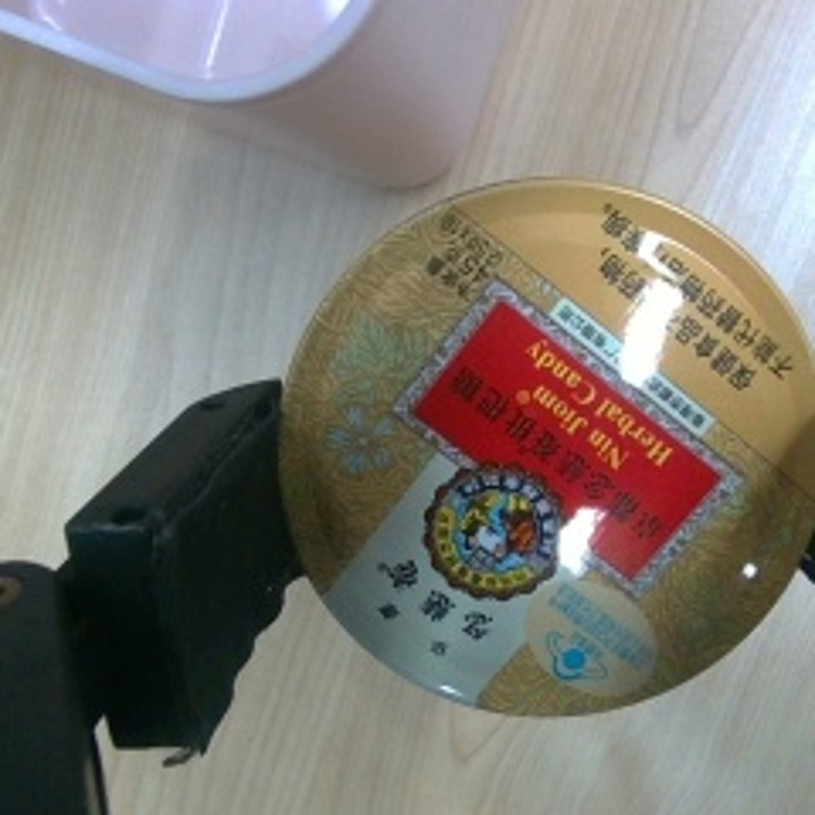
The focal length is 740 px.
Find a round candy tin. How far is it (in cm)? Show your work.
Position in the image: (555, 443)
Opposite edges: (555, 181), (555, 711)
Span in the image = 711 − 181 = 530 px
Real span ≈ 6.6 cm
Depth = focal length × real span / span in the image = 740 × 6.6 / 530 = 9.2 cm
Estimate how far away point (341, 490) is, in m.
0.09
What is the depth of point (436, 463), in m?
0.09
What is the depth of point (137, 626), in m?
0.07
